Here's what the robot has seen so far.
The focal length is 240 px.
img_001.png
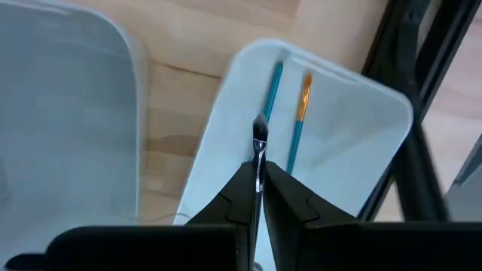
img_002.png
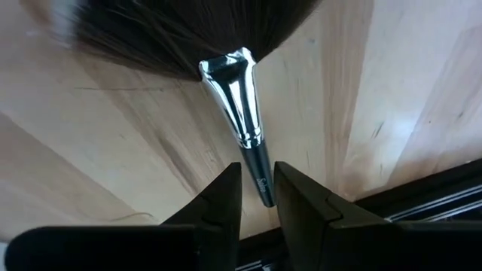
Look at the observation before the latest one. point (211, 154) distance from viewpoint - 247 millimetres
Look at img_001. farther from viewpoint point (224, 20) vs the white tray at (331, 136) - The white tray at (331, 136)
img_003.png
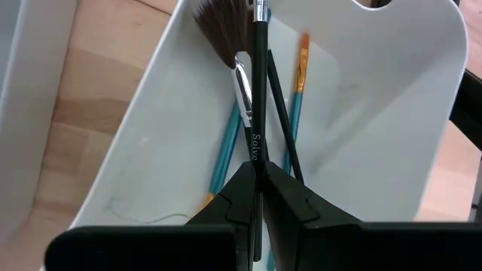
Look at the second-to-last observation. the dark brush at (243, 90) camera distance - 88 millimetres
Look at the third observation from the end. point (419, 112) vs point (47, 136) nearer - Point (419, 112)
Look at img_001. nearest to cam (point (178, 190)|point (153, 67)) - Point (153, 67)
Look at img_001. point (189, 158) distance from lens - 248 millimetres
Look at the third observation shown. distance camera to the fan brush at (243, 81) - 146 millimetres
